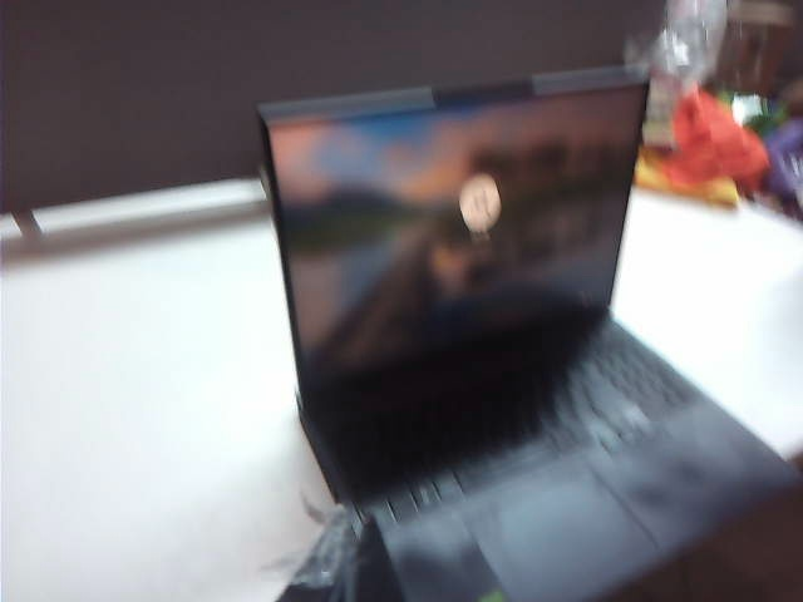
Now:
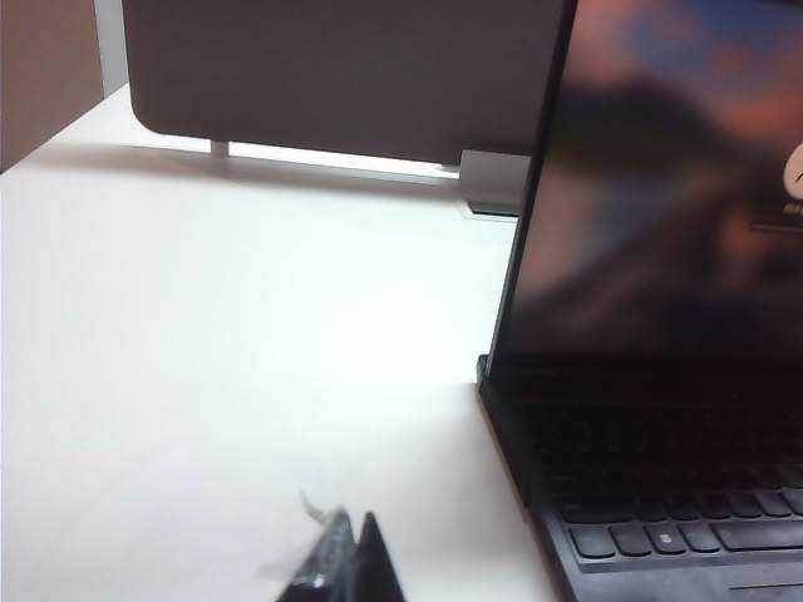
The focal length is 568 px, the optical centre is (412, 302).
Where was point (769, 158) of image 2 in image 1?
[447, 207]
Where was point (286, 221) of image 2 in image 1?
[108, 295]
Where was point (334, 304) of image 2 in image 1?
[169, 372]
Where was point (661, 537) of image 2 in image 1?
[423, 498]
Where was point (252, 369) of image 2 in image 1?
[110, 459]
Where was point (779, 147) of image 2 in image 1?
[451, 197]
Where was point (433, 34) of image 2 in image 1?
[198, 82]
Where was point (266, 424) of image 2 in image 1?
[132, 504]
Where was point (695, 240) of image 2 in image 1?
[418, 274]
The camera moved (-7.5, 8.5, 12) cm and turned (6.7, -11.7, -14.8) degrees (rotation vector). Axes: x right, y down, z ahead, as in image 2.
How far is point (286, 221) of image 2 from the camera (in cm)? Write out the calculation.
Match in image 1: (108, 295)
Lens distortion: small
Corrected for the turn = (108, 295) rotated by (-6.7, 11.7, 14.8) degrees = (246, 302)
Shift in y = 302 − 221 = 81 px
Pixels from centre = 302 − 302 = 0 px
Depth = (focal length × move down − pixels from centre × move ahead) / shift = (568 × 8.5 − 0 × 12) / 81 = (4828 − 0) / 81 = 4828 / 81 = 59.6 cm
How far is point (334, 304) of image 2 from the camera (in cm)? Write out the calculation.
Match in image 1: (169, 372)
Lens distortion: small
Corrected for the turn = (169, 372) rotated by (-6.7, 11.7, 14.8) degrees = (276, 386)
Shift in y = 386 − 304 = 82 px
Pixels from centre = 386 − 302 = 84 px
Depth = (focal length × move down − pixels from centre × move ahead) / shift = (568 × 8.5 − 84 × 12) / 82 = (4828 − 1008) / 82 = 3820 / 82 = 46.6 cm
